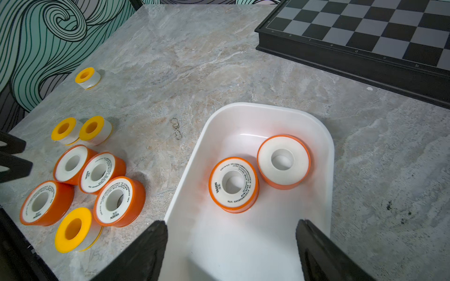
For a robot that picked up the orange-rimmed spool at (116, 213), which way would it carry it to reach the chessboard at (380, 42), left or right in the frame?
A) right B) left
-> A)
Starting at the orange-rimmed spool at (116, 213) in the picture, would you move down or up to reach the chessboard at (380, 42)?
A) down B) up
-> B)
